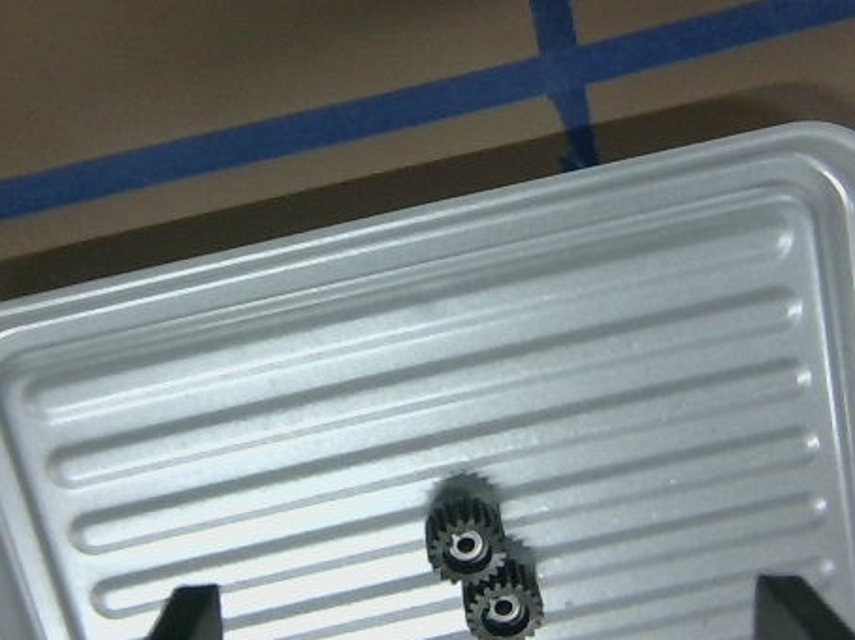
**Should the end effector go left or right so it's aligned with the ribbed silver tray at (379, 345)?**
left

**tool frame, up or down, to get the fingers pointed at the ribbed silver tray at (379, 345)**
up

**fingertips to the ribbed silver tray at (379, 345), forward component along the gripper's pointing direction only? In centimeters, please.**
8 cm

